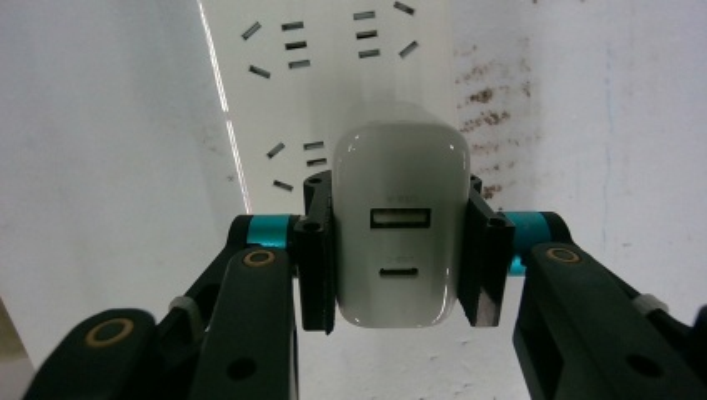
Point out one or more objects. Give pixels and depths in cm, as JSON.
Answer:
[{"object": "white power strip", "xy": [334, 92], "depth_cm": 13.2}, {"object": "white charger block", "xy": [401, 242], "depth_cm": 9.0}]

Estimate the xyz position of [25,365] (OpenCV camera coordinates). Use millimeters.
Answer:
(-168, 85, 185)

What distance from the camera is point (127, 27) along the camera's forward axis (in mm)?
147

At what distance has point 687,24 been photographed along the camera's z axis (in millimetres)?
162

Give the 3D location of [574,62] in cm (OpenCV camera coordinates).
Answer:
(10.1, -6.2, 16.3)

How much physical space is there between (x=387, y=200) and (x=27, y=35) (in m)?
0.164

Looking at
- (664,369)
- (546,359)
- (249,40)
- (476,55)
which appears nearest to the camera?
(664,369)

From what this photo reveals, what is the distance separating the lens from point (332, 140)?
5.37 inches

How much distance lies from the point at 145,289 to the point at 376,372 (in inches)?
5.02

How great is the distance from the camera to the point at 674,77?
0.168 m

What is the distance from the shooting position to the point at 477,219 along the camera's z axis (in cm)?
8.7

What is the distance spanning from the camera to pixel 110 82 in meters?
0.152

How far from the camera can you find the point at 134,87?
0.502 feet

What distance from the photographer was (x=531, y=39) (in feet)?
0.522

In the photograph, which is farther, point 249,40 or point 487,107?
point 487,107

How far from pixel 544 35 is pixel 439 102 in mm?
68

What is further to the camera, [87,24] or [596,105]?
[596,105]

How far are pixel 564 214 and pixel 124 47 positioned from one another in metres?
0.216
